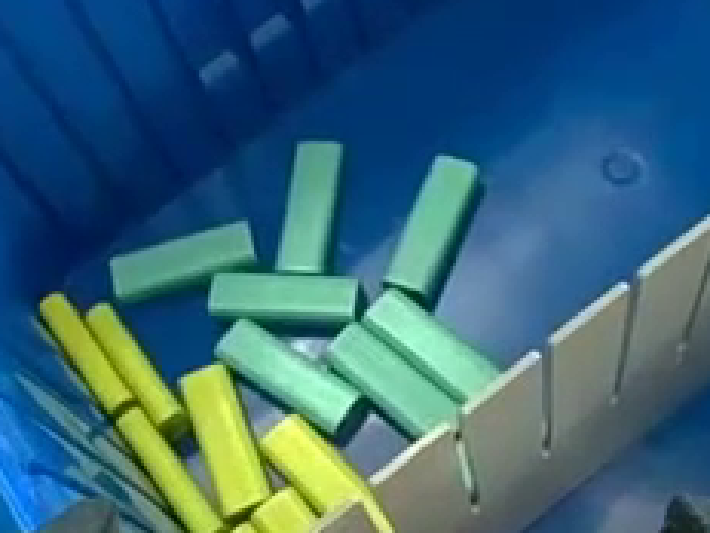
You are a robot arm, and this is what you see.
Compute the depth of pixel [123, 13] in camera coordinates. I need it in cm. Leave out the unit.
44.5
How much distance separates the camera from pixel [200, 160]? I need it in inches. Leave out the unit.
20.9
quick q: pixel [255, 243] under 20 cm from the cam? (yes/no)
No
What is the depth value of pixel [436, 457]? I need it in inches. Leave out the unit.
11.1
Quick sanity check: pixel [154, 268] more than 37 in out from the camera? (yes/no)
No
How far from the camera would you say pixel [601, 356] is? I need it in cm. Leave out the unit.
31.1
